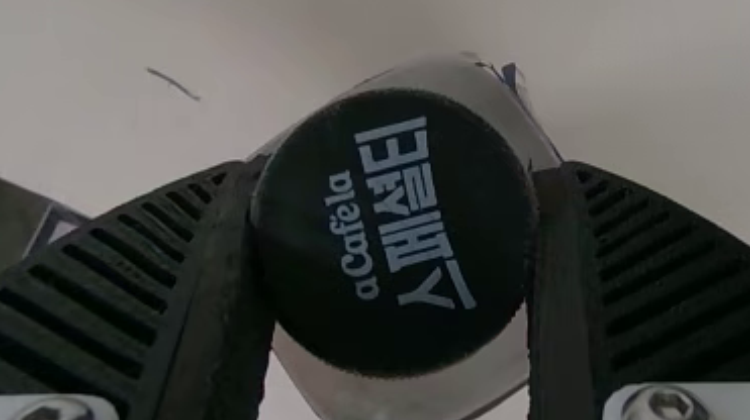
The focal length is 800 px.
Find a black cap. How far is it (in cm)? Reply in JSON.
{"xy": [393, 206], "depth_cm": 10.3}
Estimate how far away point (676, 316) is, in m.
0.082
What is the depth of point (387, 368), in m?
0.103
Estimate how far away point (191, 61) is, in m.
0.290
